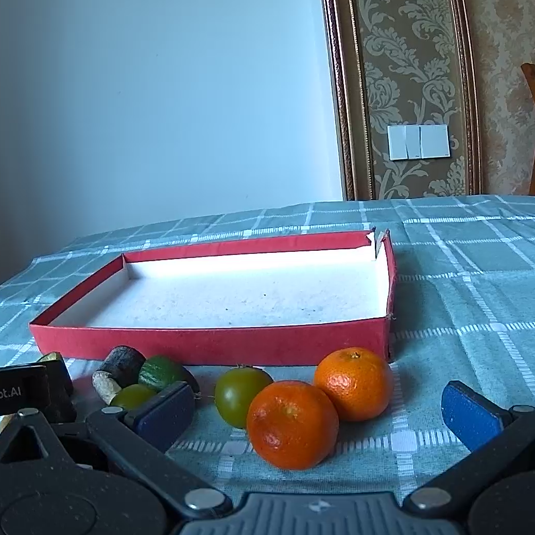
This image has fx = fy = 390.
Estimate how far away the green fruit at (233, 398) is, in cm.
21.4
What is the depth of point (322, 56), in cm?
83.5
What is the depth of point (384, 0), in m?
0.744
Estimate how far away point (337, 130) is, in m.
0.847
